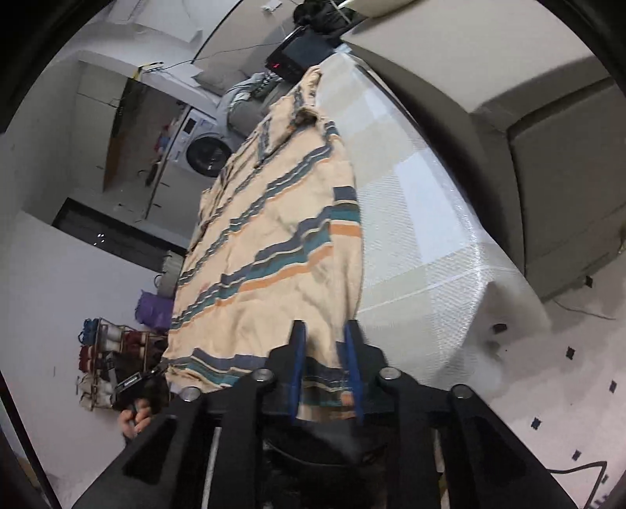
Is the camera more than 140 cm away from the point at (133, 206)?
yes
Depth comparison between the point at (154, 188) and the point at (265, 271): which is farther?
the point at (154, 188)
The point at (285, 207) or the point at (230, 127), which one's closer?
the point at (285, 207)
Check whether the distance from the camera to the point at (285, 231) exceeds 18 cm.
yes
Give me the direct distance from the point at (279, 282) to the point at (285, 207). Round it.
9 cm
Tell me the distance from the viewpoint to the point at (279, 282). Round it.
20 cm
